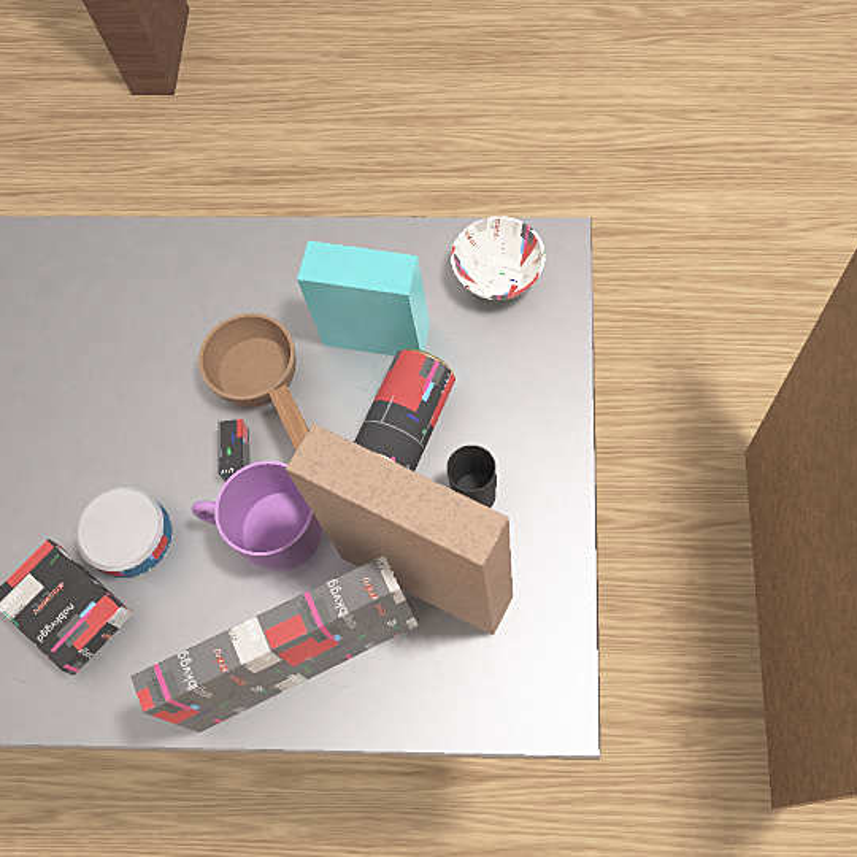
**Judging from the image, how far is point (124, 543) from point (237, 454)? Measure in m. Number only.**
0.13

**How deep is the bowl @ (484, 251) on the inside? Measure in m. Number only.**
0.04

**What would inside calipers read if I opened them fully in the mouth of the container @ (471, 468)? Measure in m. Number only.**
0.04

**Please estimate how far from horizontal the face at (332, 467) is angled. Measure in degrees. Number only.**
0

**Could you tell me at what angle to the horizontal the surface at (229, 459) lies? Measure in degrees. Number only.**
0

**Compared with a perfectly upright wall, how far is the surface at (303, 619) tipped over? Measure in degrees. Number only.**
90

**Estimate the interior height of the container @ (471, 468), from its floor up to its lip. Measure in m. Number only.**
0.07

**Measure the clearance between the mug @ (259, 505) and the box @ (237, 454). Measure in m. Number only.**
0.02

